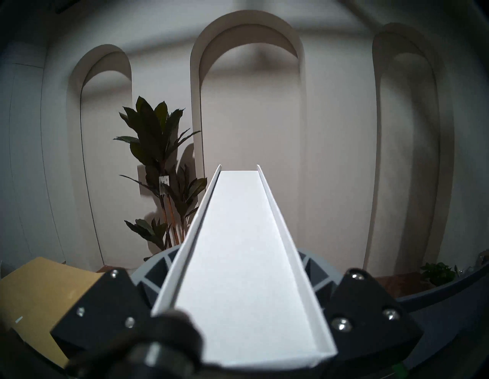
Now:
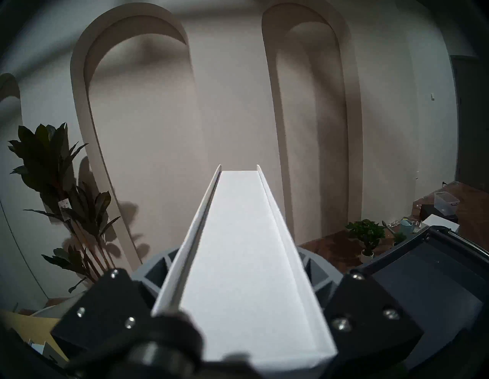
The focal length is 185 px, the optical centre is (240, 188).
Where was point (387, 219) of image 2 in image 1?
[459, 265]
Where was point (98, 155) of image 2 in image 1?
[200, 145]
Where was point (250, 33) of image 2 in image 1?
[361, 55]
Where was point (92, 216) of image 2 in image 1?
[185, 197]
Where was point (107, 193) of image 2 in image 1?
[204, 179]
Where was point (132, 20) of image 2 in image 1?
[250, 27]
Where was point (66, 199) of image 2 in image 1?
[167, 176]
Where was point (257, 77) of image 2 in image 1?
[364, 96]
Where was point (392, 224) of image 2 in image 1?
[462, 271]
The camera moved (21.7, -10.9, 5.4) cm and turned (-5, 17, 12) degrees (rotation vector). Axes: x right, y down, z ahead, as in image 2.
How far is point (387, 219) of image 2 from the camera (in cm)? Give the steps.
Same point in image 1: (459, 265)
Lens distortion: too large to triangulate
Depth by eye ~ 179.3 cm
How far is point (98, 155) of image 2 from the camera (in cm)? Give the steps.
Same point in image 1: (200, 145)
Lens distortion: too large to triangulate
Depth by eye ~ 123.0 cm
